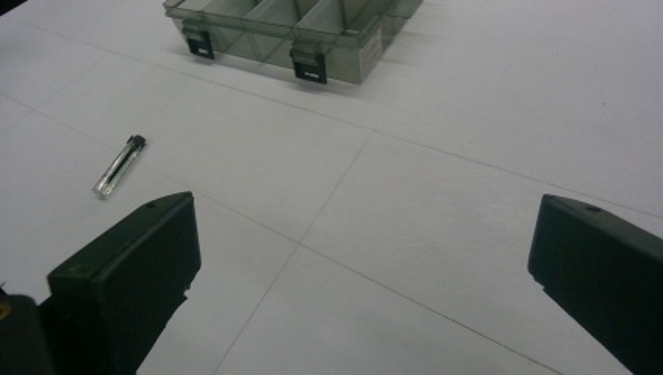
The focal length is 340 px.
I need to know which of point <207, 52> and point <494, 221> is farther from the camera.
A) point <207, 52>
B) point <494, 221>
A) point <207, 52>
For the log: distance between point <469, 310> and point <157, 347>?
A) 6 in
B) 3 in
A) 6 in
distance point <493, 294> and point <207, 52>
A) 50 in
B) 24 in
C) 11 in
C) 11 in
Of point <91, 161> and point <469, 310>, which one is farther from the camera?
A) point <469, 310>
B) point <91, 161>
B) point <91, 161>
